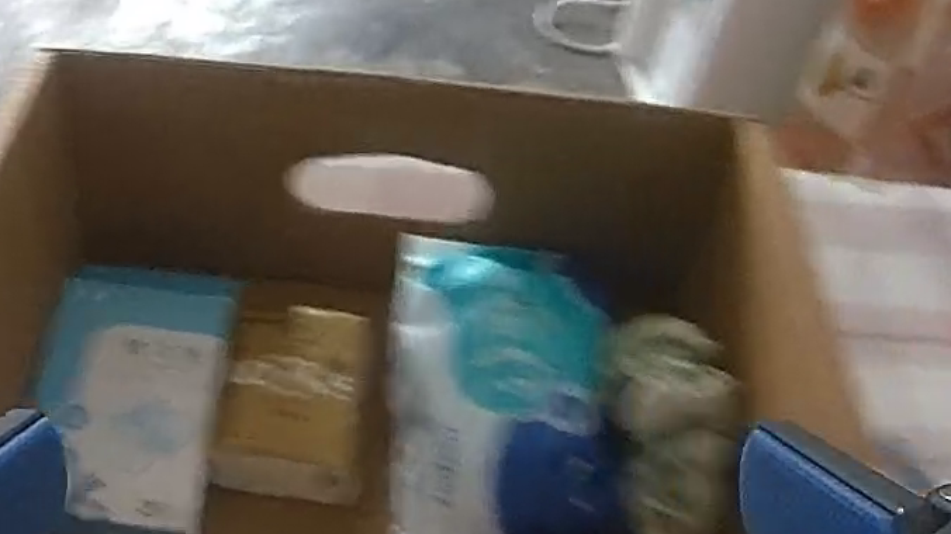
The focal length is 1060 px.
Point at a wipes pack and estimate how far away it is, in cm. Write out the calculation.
Location: (505, 454)
Edges: (391, 406), (598, 406)
Size in the image = 598 - 391 = 207 px
True size ≈ 7.0 cm
Depth = focal length · true size / size in the image = 1060 · 7.0 / 207 = 35.8 cm
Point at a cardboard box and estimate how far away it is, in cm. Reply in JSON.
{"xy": [137, 162], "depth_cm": 40.5}
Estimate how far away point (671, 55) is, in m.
1.17
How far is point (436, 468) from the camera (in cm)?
33.4
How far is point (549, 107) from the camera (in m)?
0.39
